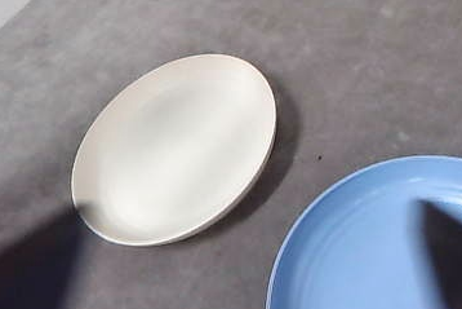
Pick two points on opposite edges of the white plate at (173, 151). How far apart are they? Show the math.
Physical span ≈ 19.7 cm
Opposite edges: (95, 230), (256, 69)
Span in pixels = sqrt((256 - 95)^2 + (230 - 69)^2) = 228 px
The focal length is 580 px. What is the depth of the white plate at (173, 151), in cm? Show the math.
Distance from the camera = focal length * physical span / span in pixels = 580 * 19.7 / 228 = 50.1 cm
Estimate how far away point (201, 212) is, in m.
0.467
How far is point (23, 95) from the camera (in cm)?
68.4
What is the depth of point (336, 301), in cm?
38.5
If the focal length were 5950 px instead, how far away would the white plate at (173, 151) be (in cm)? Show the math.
Distance from the camera = focal length * physical span / span in pixels = 5950 * 19.7 / 228 = 514.1 cm
